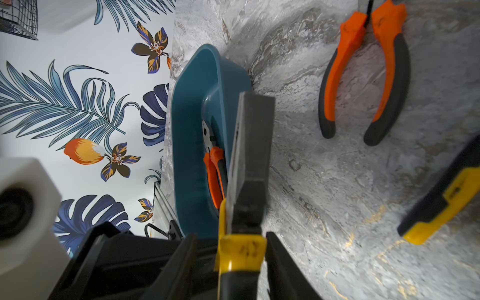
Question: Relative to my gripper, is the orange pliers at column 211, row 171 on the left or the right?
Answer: left

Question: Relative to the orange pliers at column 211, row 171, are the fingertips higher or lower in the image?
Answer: lower

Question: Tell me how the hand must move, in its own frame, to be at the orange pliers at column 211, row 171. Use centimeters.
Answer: left 3.9 cm / down 8.0 cm / forward 18.4 cm

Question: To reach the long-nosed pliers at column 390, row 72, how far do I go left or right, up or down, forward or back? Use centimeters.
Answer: right 10.5 cm / up 7.9 cm / forward 6.0 cm

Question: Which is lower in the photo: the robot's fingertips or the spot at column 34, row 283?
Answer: the spot at column 34, row 283

